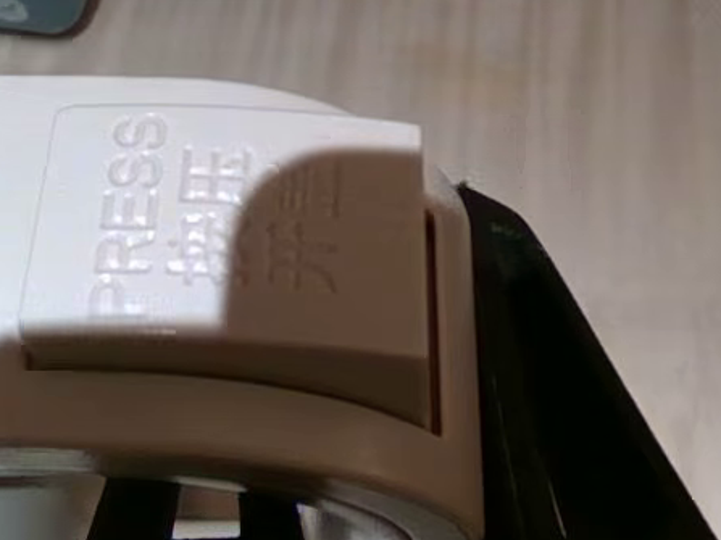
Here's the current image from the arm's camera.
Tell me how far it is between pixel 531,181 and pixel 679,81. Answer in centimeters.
about 5.5 centimeters
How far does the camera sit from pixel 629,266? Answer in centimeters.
about 27.8 centimeters
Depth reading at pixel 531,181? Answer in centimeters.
about 29.0 centimeters
